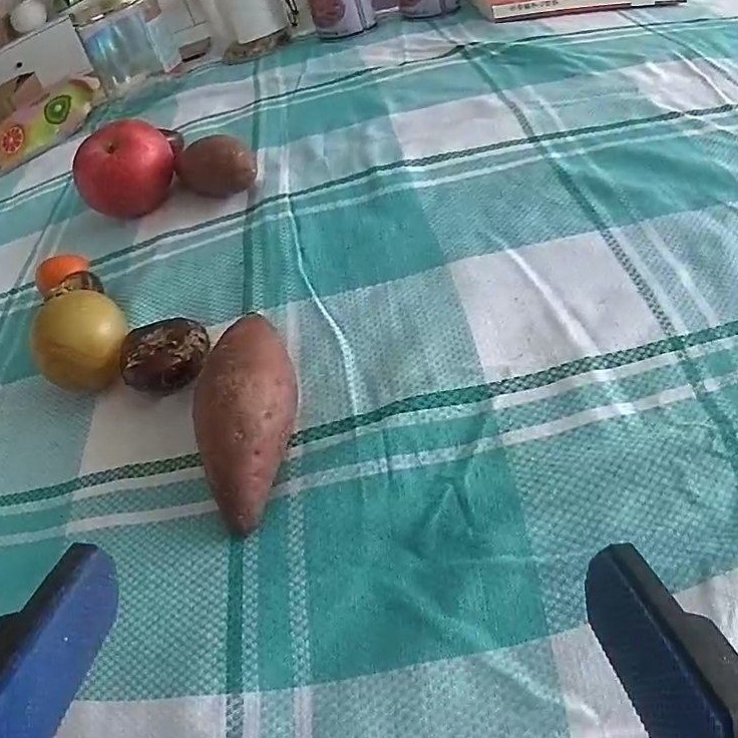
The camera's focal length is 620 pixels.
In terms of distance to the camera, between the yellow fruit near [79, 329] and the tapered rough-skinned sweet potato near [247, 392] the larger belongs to the yellow fruit.
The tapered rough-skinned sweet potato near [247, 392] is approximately 4 cm in width.
